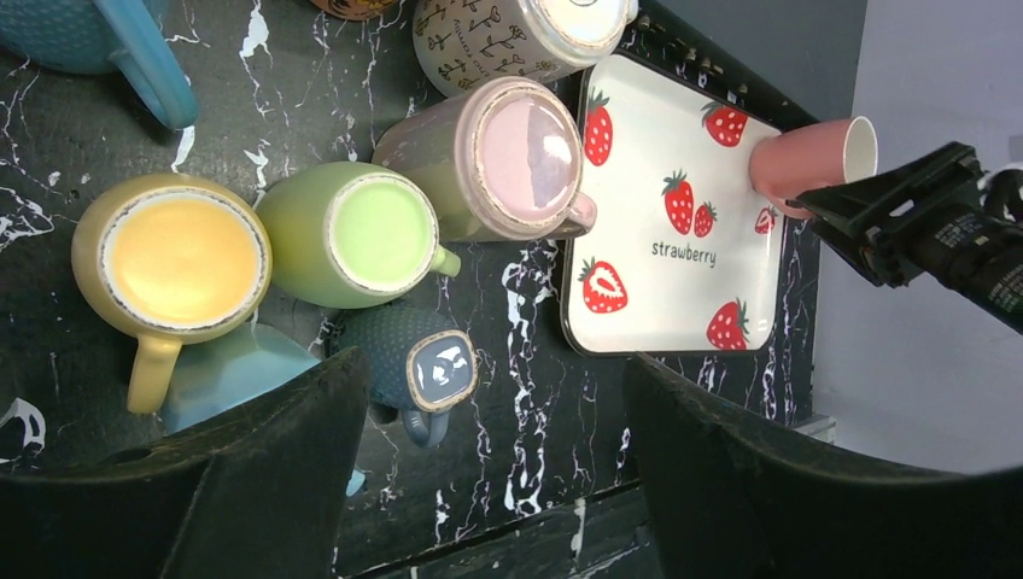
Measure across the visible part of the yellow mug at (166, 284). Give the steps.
True size: about 6.7 cm
Opposite edges: (98, 313), (268, 243)
Size in pixels = sqrt((268 - 98)^2 + (313 - 243)^2) = 184 px
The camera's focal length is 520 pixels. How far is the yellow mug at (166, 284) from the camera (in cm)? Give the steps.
Depth = focal length * true size / size in pixels = 520 * 6.7 / 184 = 18.9 cm
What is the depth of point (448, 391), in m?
0.282
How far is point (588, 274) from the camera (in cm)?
45.6
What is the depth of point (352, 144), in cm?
33.2
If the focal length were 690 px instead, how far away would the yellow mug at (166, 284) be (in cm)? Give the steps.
Depth = focal length * true size / size in pixels = 690 * 6.7 / 184 = 25.1 cm
